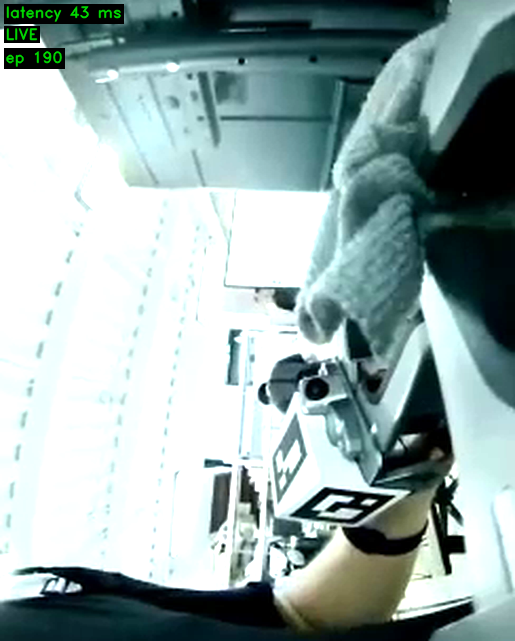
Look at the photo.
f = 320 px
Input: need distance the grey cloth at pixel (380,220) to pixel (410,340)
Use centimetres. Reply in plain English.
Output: Around 8.1 centimeters, point to point.
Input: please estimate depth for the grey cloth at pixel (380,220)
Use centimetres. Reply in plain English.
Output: About 8.7 centimeters.
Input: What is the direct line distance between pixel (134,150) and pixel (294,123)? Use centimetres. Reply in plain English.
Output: roughly 41.0 centimeters
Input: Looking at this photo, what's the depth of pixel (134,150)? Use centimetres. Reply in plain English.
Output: Around 67.0 centimeters.
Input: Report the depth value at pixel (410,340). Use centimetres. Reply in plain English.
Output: About 14.9 centimeters from the camera.
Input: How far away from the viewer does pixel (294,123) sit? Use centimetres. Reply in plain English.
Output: Around 55.1 centimeters.
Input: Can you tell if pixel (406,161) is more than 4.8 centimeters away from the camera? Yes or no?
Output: yes
